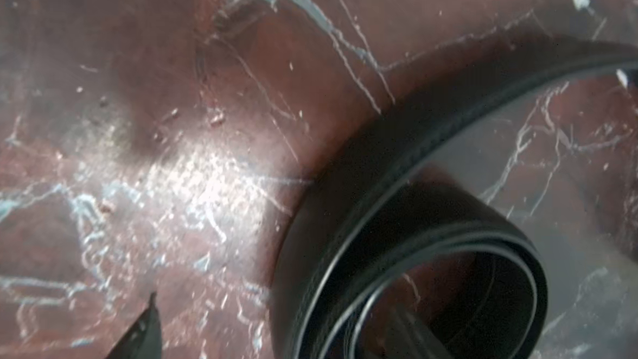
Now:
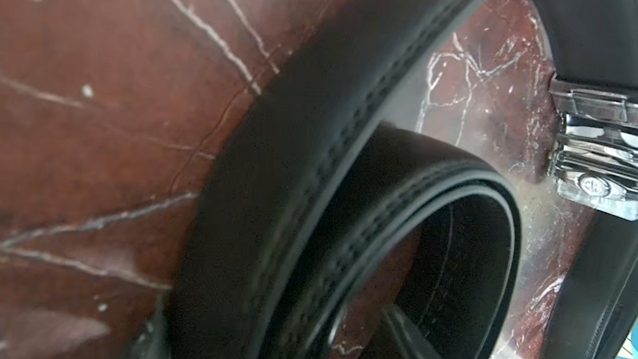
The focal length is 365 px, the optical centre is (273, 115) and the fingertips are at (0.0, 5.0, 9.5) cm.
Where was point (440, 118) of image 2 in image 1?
[525, 175]
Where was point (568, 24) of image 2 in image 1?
out of view
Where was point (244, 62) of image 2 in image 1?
[381, 110]
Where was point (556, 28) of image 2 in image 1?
out of view
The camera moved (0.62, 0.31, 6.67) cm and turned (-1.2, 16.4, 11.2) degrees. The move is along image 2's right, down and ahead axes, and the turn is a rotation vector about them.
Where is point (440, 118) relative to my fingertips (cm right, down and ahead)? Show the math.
Match in image 1: (525, 175)
Lens distortion: small
Corrected for the turn = (525, 175) rotated by (1.2, -16.4, -11.2) degrees = (398, 126)
Shift in x = 398 - 440 = -42 px
Pixels from centre = 398 - 273 = 125 px
Depth = (focal length * move right - pixels from centre * move ahead) / shift = (365 * 0.62 - 125 * 6.67) / (-42) = (226.3 - 833.75) / (-42) = -607.45 / (-42) = 14.5 cm
Right of the camera = (x - centre x) * depth / focal length = (440 - 273) * 14.5 / 365 = 6.6 cm
Down from the camera = (y - centre y) * depth / focal length = (118 - 115) * 14.5 / 365 = 0.1 cm
Offset = (right, down, depth) - fingertips = (6.6, 0.1, 14.5) - (0.0, 5.0, 9.5) = (6.6, -4.9, 5.0) cm
Between the fingers? no
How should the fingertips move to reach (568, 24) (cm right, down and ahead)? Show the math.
Match in image 1: out of view, so can't triangulate
Depth by eye ~ 15.8 cm
Right of the camera ~ 12.8 cm
Down from the camera ~ -3.7 cm
Offset = (right, down, depth) - fingertips = (12.8, -3.7, 15.8) - (0.0, 5.0, 9.5) = (12.8, -8.7, 6.3) cm
Between the fingers? no
